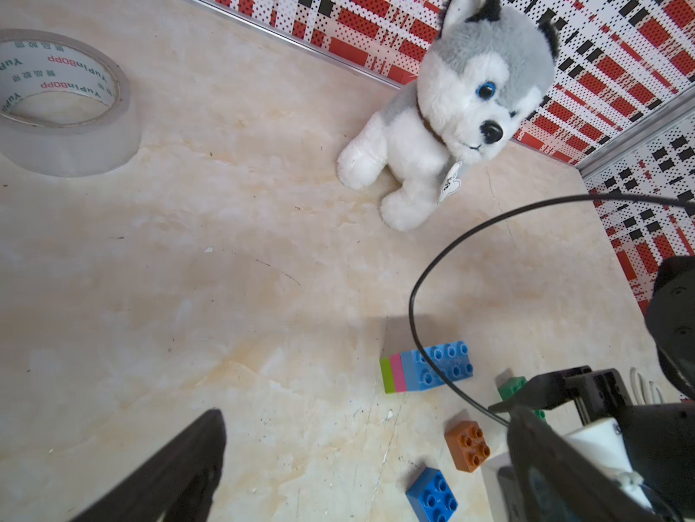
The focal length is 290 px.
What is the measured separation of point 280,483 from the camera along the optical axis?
0.23m

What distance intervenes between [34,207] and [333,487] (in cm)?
30.8

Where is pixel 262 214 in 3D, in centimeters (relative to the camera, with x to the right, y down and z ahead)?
(-8.6, -4.5, 30.8)

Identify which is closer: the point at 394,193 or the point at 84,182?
the point at 84,182

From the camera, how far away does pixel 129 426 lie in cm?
21.0

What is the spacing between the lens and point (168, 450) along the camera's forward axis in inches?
3.13

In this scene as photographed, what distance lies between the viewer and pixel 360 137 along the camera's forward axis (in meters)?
0.34

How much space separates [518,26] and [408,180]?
15.9cm

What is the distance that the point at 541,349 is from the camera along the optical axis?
40.1cm

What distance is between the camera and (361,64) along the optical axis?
1.688 ft

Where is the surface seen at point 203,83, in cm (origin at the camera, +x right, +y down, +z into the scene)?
(-16.1, -18.7, 33.8)

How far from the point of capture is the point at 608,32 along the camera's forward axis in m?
0.47

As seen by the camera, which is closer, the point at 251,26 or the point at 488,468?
the point at 488,468

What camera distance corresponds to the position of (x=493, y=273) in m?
0.42

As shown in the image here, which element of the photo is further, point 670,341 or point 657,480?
point 657,480

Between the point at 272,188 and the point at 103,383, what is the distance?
0.21 m

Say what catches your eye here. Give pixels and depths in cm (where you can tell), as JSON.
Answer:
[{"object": "clear tape roll", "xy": [42, 99]}, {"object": "husky plush", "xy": [453, 118], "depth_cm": 25.3}]

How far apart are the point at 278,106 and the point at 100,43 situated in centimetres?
17.5
